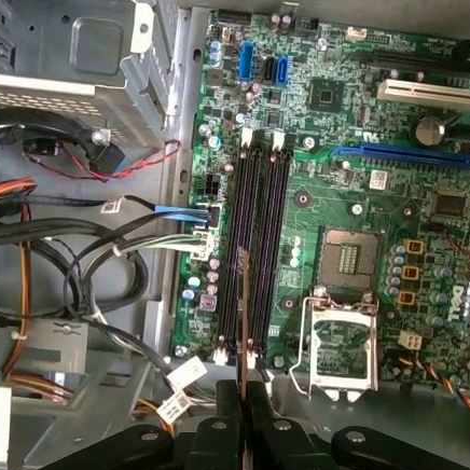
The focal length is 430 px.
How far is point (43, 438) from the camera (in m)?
0.19
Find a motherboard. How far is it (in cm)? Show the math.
Position in the image: (364, 156)
Opposite edges: (335, 387), (390, 32)
Apparent size = √((390 - 335)² + (387 - 32)²) = 359 px
True size ≈ 24.5 cm
Depth = focal length × true size / apparent size = 430 × 24.5 / 359 = 29.3 cm
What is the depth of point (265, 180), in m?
0.29
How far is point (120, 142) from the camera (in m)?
0.28
